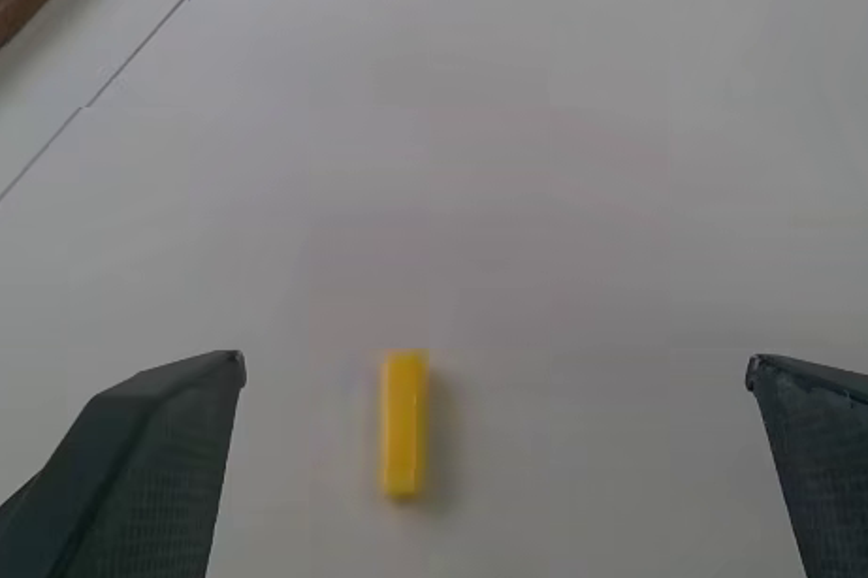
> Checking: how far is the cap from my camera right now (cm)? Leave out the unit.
17.3
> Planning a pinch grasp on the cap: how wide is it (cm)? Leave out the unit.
1.1
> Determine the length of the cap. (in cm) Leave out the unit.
3.5
